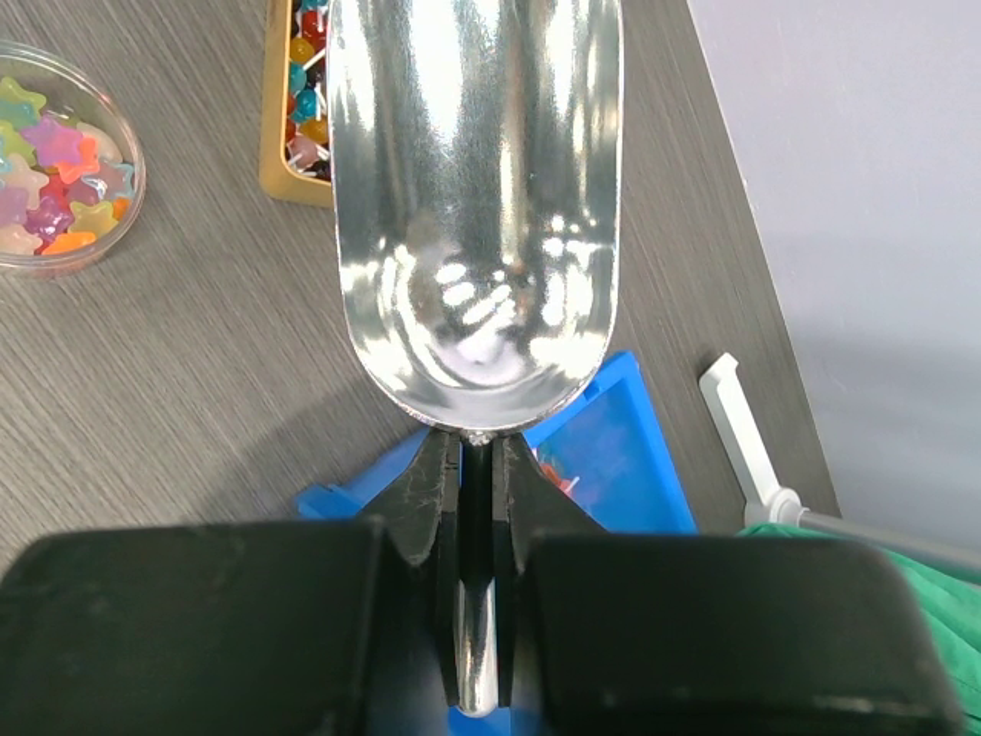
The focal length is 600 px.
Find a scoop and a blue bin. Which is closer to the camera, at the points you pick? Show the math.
Scoop: pixel (475, 115), depth ≈ 12.1 cm
Blue bin: pixel (604, 443), depth ≈ 37.8 cm
Depths: 12.1 < 37.8
Closer: scoop
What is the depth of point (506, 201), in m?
0.126
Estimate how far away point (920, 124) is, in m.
0.440
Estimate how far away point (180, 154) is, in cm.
30.6
